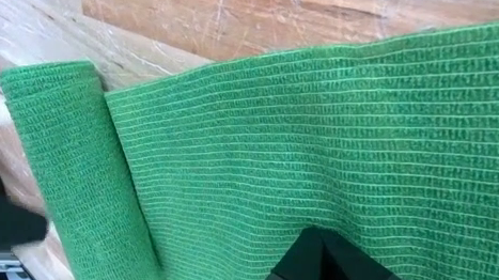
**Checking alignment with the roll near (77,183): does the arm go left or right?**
left

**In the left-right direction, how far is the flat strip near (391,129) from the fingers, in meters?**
0.011 m to the right

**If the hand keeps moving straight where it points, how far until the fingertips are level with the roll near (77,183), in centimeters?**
2.8 cm

